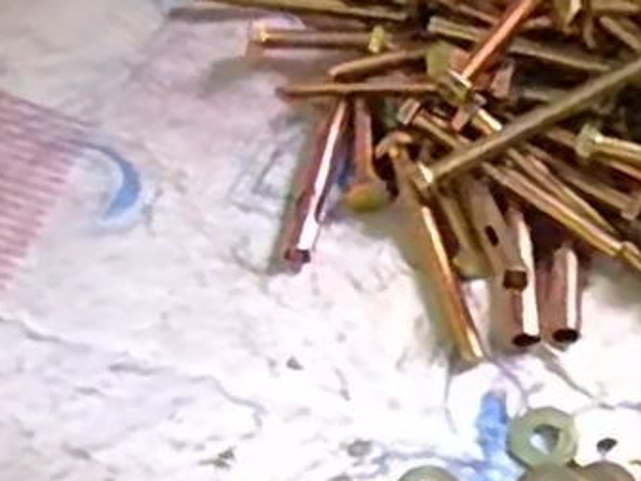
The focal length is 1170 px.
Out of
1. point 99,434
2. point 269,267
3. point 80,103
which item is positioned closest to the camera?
point 99,434

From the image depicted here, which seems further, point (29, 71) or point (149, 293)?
point (29, 71)

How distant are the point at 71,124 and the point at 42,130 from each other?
0.042 ft

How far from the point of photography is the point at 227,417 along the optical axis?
42.8cm

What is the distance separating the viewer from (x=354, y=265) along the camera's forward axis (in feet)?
1.55

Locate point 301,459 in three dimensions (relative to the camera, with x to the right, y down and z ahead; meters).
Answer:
(-0.007, 0.078, 0.418)

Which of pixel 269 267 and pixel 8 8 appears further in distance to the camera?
pixel 8 8

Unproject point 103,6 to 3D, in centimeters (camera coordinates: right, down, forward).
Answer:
(-10.4, -11.2, 55.7)

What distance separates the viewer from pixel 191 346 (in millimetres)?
450

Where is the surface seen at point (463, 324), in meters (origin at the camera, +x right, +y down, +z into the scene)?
(0.055, 0.032, 0.453)

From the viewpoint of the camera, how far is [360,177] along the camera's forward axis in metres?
0.49

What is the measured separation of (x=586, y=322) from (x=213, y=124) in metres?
0.18

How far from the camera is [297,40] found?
517mm

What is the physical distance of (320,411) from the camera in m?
0.43

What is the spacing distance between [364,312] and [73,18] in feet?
0.70

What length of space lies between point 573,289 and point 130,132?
0.667 feet

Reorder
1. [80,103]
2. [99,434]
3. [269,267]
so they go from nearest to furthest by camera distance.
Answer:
[99,434]
[269,267]
[80,103]

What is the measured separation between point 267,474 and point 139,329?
0.264 feet

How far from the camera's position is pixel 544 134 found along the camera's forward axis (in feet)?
1.56

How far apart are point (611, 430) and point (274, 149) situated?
0.607 feet

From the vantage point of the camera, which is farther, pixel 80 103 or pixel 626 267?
pixel 80 103

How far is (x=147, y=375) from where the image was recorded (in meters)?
0.44

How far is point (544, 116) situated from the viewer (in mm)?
464
